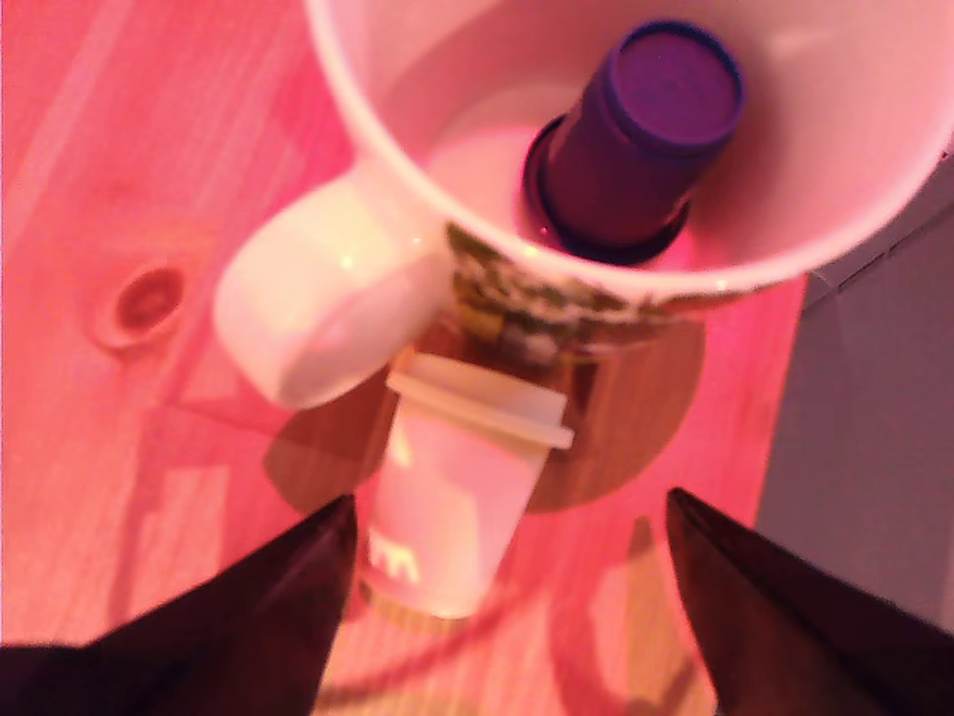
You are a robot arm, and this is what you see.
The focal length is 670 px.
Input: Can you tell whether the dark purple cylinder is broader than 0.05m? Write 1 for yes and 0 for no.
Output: 0
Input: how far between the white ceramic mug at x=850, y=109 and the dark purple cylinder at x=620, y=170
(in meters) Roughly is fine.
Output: 0.04m
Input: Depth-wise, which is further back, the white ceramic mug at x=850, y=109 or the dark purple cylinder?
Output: the dark purple cylinder
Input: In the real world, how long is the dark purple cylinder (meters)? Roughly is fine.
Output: 0.05m
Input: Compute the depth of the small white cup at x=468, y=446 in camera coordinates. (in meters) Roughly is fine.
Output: 0.12m
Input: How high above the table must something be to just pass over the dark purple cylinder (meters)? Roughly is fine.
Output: 0.05m
